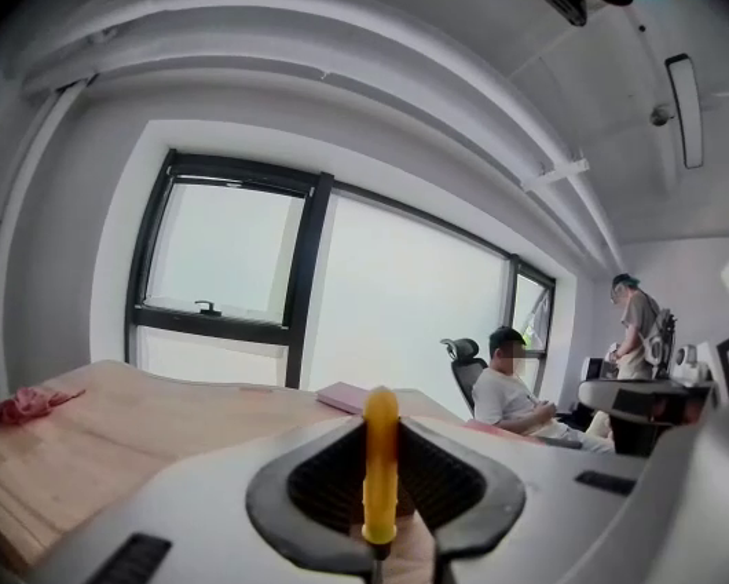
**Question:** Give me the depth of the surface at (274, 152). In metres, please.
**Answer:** Maybe 0.951 metres.

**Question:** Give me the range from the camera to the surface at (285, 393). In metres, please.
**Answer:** I'd say 0.677 metres.

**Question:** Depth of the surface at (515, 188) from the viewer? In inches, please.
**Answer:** It's 45.3 inches away.

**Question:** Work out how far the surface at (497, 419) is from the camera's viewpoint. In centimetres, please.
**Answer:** It's 76.5 centimetres away.

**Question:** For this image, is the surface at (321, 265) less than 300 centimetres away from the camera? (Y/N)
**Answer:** Y

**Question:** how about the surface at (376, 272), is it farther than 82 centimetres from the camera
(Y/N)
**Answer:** Y

